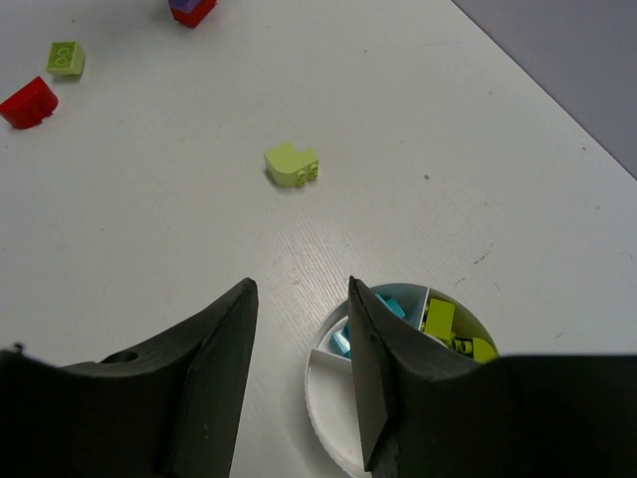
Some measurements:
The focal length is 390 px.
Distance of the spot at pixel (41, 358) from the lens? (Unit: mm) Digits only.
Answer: 370
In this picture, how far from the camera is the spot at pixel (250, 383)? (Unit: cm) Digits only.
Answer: 36.6
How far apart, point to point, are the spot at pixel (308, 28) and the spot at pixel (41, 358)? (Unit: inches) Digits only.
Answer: 20.2
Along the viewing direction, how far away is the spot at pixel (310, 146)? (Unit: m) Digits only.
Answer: 0.468
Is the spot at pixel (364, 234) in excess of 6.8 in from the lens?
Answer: yes
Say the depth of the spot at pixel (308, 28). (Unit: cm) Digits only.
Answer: 54.4
